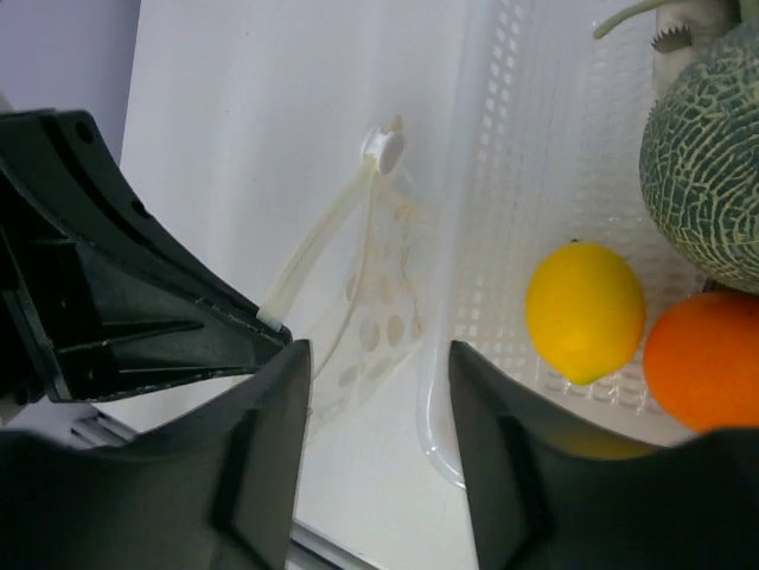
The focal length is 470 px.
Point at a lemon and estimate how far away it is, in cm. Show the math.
Location: (586, 302)
Edges: (555, 250), (614, 369)
Size in pixels = √((614 - 555)² + (369 - 250)²) = 133 px
Real size ≈ 8.0 cm
Depth = focal length · real size / size in pixels = 470 · 8.0 / 133 = 28.3 cm
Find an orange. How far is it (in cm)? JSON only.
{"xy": [702, 347], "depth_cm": 22.1}
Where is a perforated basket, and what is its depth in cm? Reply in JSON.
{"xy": [554, 101], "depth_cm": 33.9}
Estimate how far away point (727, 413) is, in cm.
21.2
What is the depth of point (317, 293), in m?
0.46
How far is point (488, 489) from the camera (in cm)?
9.3
